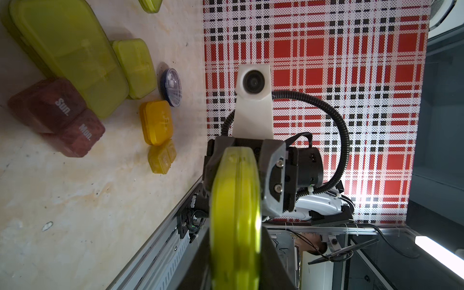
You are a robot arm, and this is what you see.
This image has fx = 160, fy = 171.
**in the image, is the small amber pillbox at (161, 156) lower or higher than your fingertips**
In the image, the small amber pillbox at (161, 156) appears higher than the fingertips.

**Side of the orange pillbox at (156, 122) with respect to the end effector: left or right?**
Going by the photo, left.

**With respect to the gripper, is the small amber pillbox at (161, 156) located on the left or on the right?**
I'd say left.

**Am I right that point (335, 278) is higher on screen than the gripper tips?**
No.

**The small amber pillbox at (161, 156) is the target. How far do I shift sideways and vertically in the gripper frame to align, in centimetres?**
It's 12.9 cm left and 6.3 cm down.

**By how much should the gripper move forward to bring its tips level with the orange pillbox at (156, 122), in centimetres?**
20.0 cm forward.

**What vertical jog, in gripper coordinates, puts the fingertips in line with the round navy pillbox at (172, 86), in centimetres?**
It's 3.3 cm up.

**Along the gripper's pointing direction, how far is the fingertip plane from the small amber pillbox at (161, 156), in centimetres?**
Something like 18.7 cm.

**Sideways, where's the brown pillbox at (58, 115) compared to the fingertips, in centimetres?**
Looks like 14.1 cm left.

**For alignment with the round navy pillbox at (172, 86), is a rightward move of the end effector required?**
No

